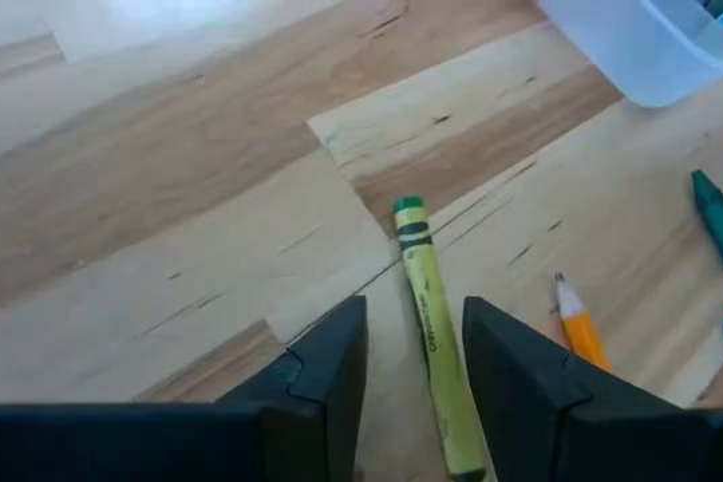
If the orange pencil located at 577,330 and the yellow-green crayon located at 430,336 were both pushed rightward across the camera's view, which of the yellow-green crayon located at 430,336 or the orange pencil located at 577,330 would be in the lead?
the orange pencil

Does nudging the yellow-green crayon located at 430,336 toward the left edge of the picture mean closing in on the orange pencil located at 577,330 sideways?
no

